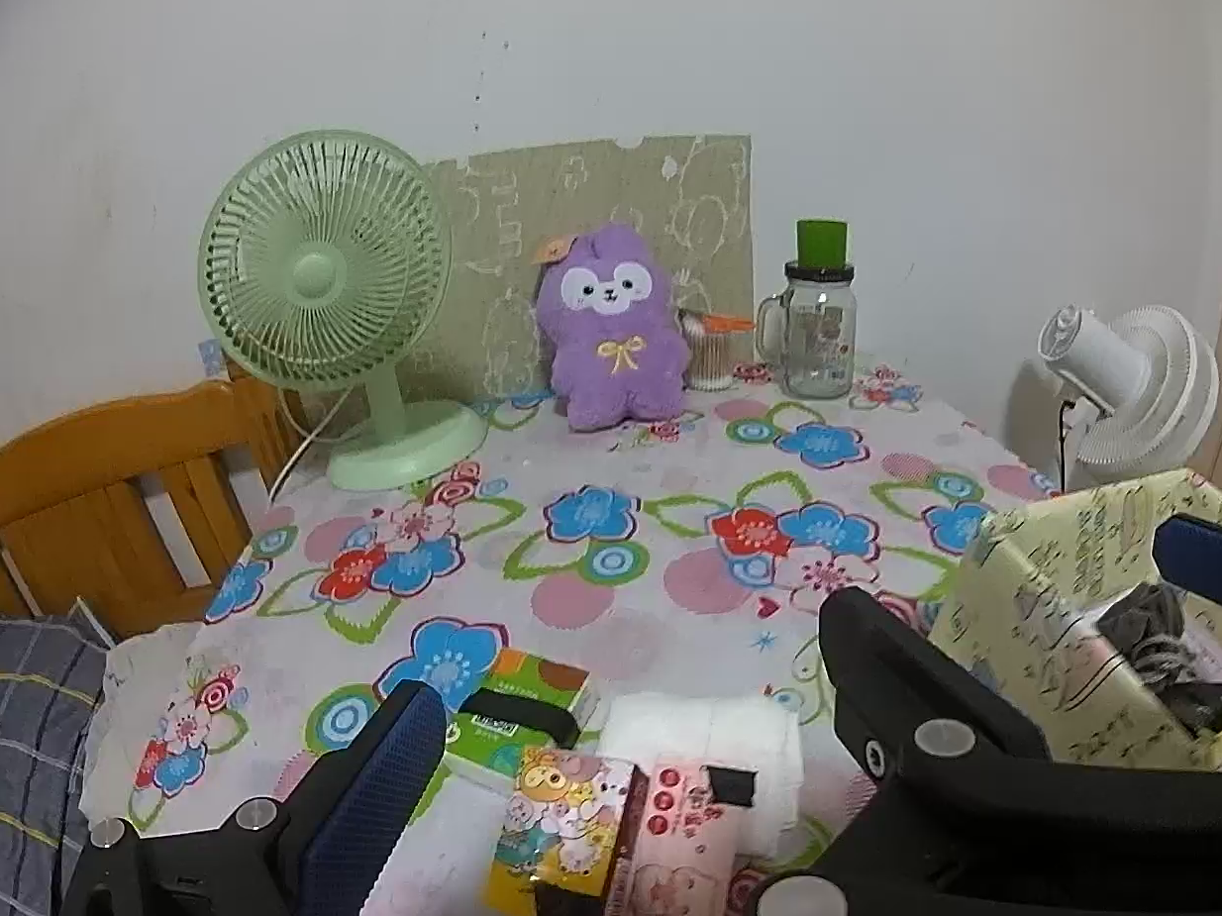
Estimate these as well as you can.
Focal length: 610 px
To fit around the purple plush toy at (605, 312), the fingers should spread 123 mm.
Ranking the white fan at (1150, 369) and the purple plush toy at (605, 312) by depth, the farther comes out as the white fan.
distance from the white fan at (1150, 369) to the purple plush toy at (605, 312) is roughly 726 mm
